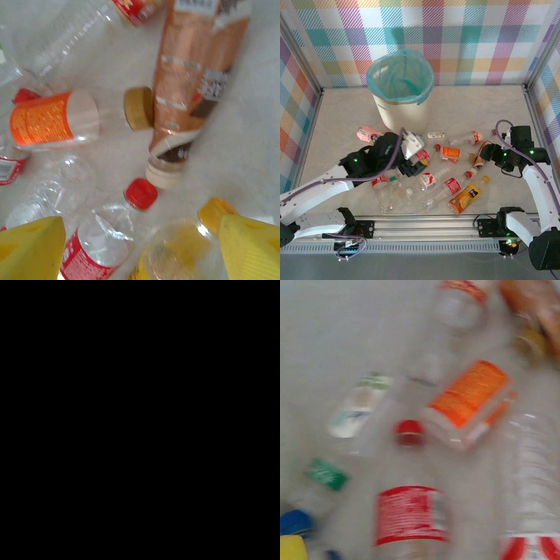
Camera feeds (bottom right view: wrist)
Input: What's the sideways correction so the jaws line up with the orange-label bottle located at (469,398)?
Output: right 17 mm
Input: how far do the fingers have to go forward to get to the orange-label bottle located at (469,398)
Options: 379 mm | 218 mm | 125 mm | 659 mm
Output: 218 mm
